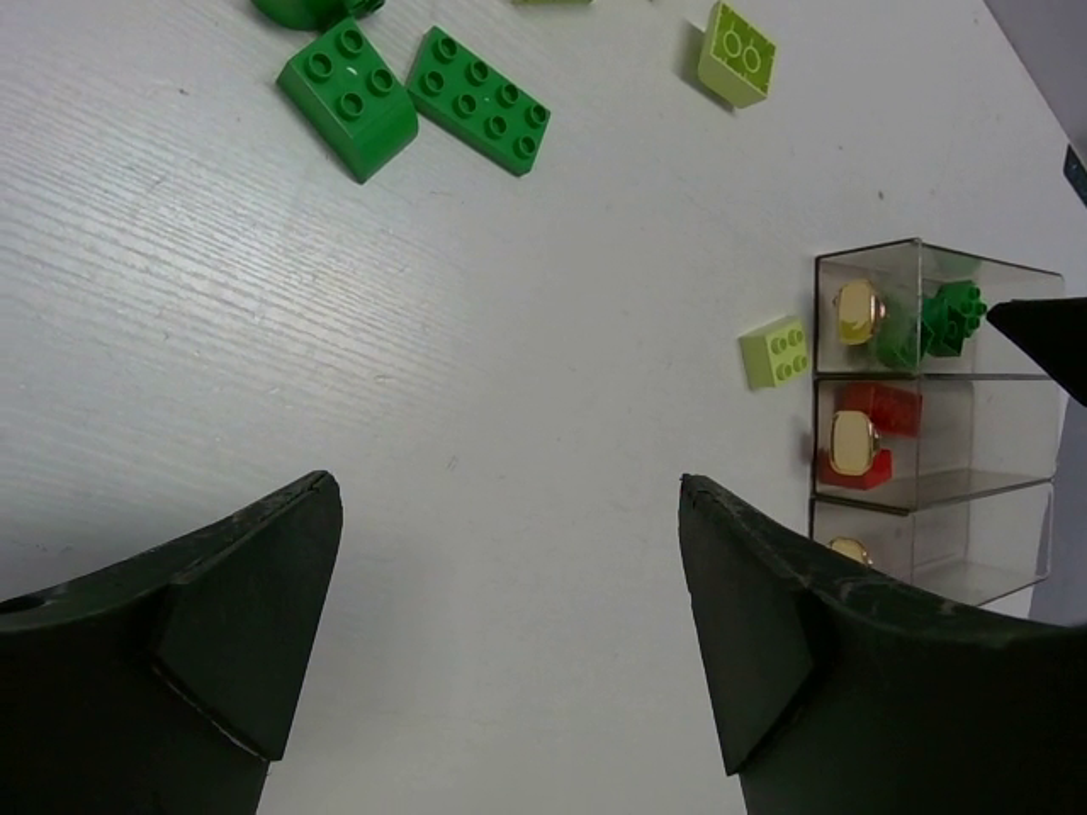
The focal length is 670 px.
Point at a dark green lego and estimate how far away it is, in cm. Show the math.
Location: (459, 92)
Edge pixels: (416, 60), (538, 150)
Apparent size = sqrt((538 - 416)**2 + (150 - 60)**2) = 152 px
True size ~ 6.3 cm
Distance from the camera = focal length * true size / apparent size = 670 * 6.3 / 152 = 27.8 cm
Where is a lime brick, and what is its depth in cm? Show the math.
Location: (775, 348)
Edge pixels: (769, 324), (781, 382)
Apparent size = sqrt((781 - 769)**2 + (382 - 324)**2) = 59 px
True size ~ 3.5 cm
Distance from the camera = focal length * true size / apparent size = 670 * 3.5 / 59 = 39.7 cm
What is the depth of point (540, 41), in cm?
31.0
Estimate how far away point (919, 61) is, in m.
0.490
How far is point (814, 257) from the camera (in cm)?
43.1
